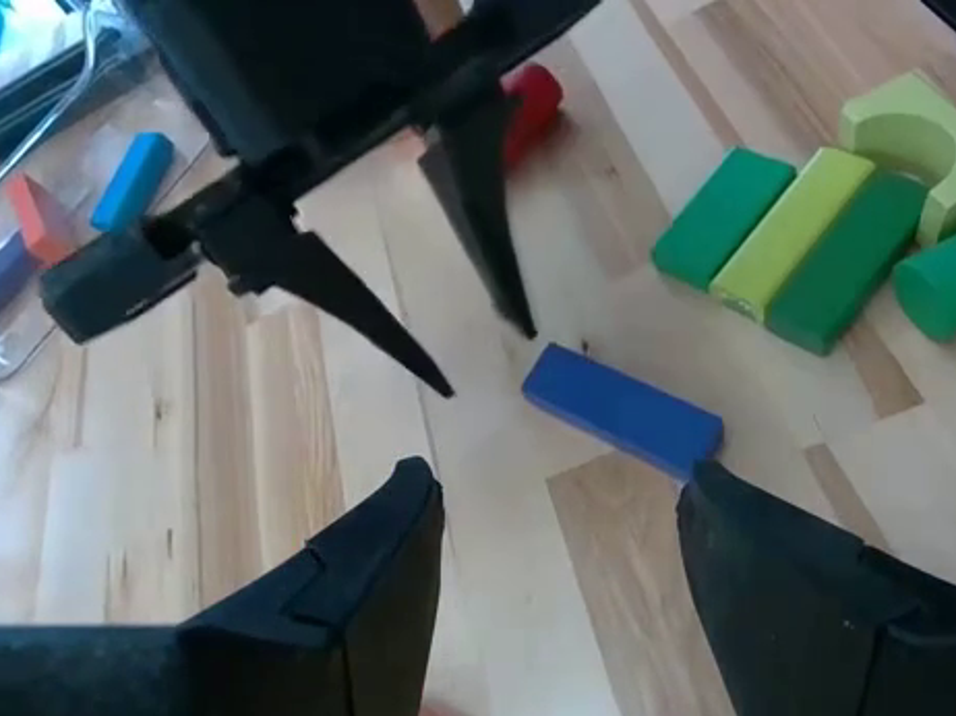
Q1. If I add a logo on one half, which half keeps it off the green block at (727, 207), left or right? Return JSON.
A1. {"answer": "left"}

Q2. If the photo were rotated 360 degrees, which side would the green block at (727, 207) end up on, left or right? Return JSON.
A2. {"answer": "right"}

